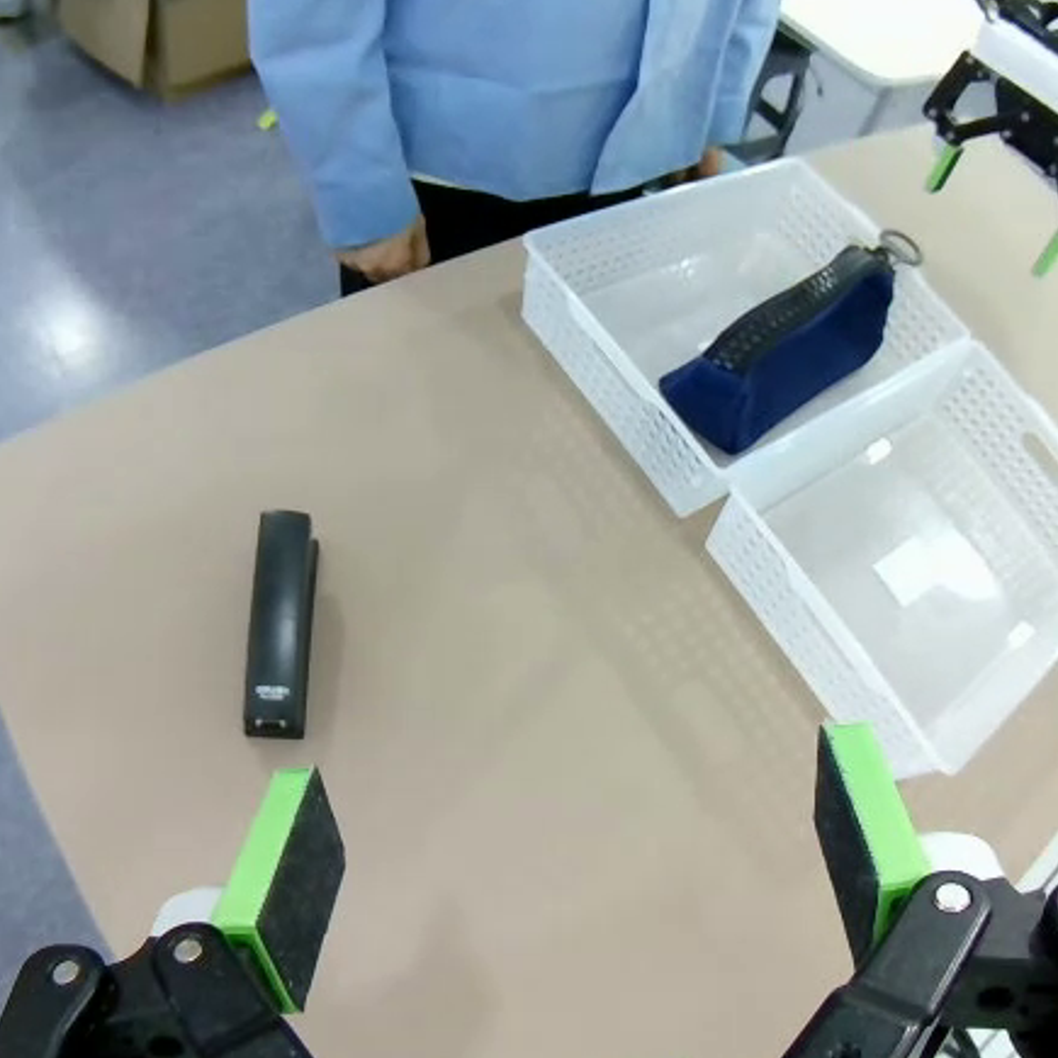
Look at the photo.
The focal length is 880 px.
1. I need the width of the black stapler at 280,623.
1) 33 mm 2) 14 mm 3) 21 mm 4) 9 mm
1) 33 mm
2. How long is the black stapler at 280,623, measured along its longest visible side?
1) 26 mm 2) 56 mm 3) 118 mm
3) 118 mm
3. Between the counter at 553,728 and the black stapler at 280,623, how far is it?
1) 313 mm 2) 44 mm 3) 163 mm 4) 85 mm
3) 163 mm
